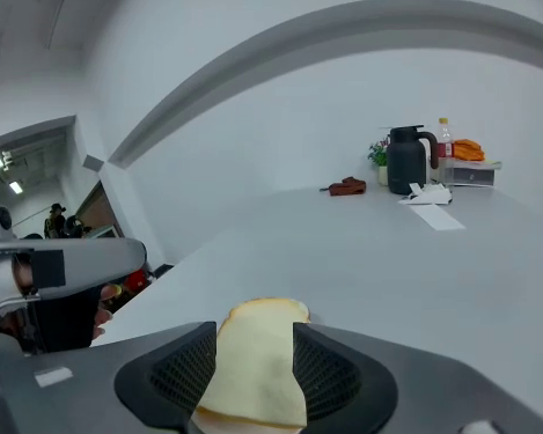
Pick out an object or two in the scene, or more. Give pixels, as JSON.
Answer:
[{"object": "bread slice", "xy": [250, 382]}]

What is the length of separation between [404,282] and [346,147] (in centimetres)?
66.8

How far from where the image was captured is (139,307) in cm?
26.1

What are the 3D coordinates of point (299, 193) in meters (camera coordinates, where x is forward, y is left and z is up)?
(0.796, -0.127, 0.106)

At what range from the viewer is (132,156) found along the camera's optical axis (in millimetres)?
1355

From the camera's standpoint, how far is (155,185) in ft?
4.440

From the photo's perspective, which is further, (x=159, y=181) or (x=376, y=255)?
(x=159, y=181)

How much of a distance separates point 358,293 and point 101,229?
3528 millimetres

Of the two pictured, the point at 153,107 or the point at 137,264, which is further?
the point at 153,107

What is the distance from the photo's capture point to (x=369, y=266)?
0.259 meters

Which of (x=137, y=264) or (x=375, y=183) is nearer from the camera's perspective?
(x=137, y=264)

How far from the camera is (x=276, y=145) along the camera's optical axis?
84.6cm

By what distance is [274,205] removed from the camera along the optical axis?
706 mm

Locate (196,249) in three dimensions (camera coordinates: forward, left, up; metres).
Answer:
(1.456, 0.673, -0.286)

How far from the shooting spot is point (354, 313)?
18.8 centimetres

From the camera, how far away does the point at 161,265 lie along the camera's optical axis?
178.3 centimetres

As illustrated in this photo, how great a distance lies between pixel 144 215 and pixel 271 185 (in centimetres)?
157.1

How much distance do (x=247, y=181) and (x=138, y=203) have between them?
1432 millimetres
